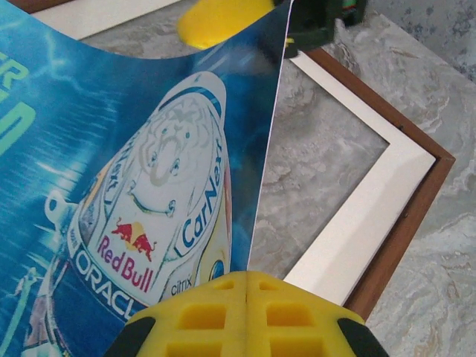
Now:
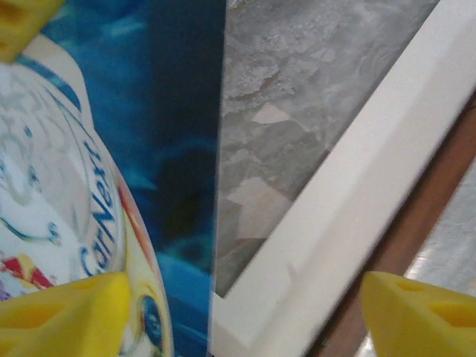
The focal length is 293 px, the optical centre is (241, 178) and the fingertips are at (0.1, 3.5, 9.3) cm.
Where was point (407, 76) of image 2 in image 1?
[367, 190]
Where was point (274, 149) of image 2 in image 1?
[284, 223]
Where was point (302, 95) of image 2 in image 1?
[304, 190]
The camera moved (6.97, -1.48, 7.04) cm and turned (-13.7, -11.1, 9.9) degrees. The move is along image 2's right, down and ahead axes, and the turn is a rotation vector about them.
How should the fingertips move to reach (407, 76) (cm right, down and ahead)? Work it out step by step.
Match in image 1: (367, 190)
Lens distortion: small
With the camera's turn undone = (367, 190) rotated by (13.7, 11.1, -9.9) degrees = (440, 86)
Parallax in x = 440 - 407 = 33 px
Pixels from centre = 440 - 241 = 199 px
Depth = (focal length * move right - pixels from centre * move ahead) / parallax = (293 * 6.97 - 199 * 7.04) / 33 = (2042.21 - 1400.96) / 33 = 641.25 / 33 = 19.4 cm
Right of the camera ≈ 11.1 cm
Down from the camera ≈ -6.9 cm
From the fingertips = (right, down, depth) - fingertips = (11.1, -6.9, 19.4) - (0.1, 3.5, 9.3) = (11.0, -10.4, 10.1) cm
Is that point where the fingertips would close? no
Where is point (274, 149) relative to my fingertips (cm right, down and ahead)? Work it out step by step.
Match in image 1: (284, 223)
Lens distortion: small
With the camera's turn undone = (284, 223) rotated by (13.7, 11.1, -9.9) degrees = (345, 140)
Parallax in x = 345 - 274 = 71 px
Pixels from centre = 345 - 241 = 104 px
Depth = (focal length * move right - pixels from centre * move ahead) / parallax = (293 * 6.97 - 104 * 7.04) / 71 = (2042.21 - 732.16) / 71 = 1310.05 / 71 = 18.5 cm
Right of the camera = (x - centre x) * depth / focal length = (274 - 241) * 18.5 / 293 = 2.1 cm
Down from the camera = (y - centre y) * depth / focal length = (149 - 178) * 18.5 / 293 = -1.8 cm
From the fingertips = (right, down, depth) - fingertips = (2.1, -1.8, 18.5) - (0.1, 3.5, 9.3) = (2.0, -5.3, 9.2) cm
Is that point where the fingertips would close? no
